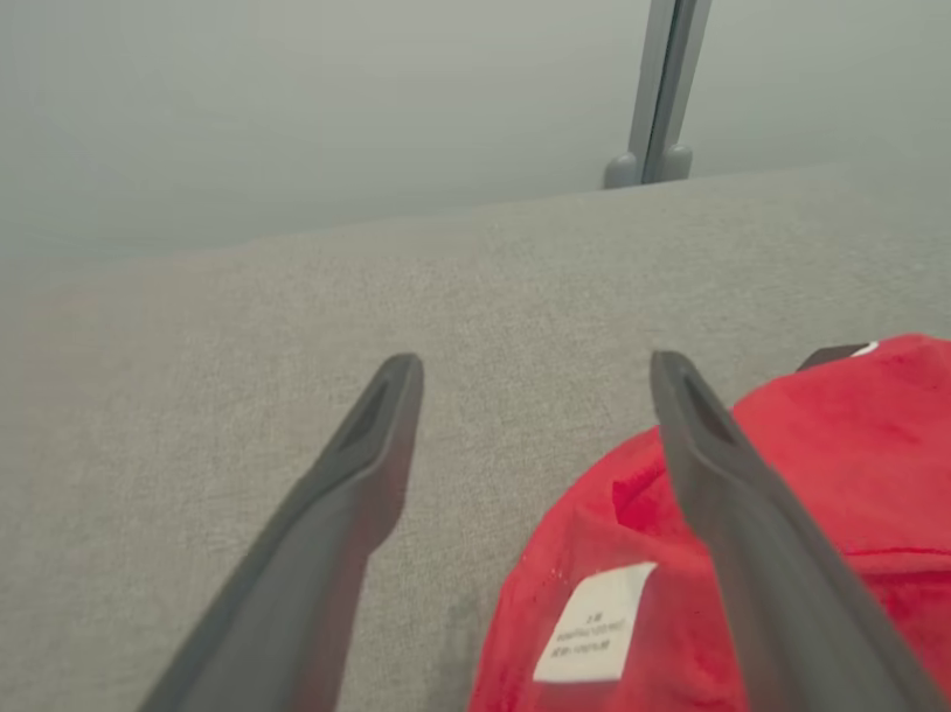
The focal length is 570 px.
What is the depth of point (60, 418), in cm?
23.2
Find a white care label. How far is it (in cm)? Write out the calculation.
Location: (585, 651)
Opposite edges: (575, 682), (609, 571)
Span in pixels = √((609 - 575)² + (682 - 571)²) = 116 px
Actual span ≈ 2.8 cm
Depth = focal length × actual span / span in pixels = 570 × 2.8 / 116 = 13.8 cm
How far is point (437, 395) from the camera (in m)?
0.24
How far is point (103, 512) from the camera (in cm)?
20.1
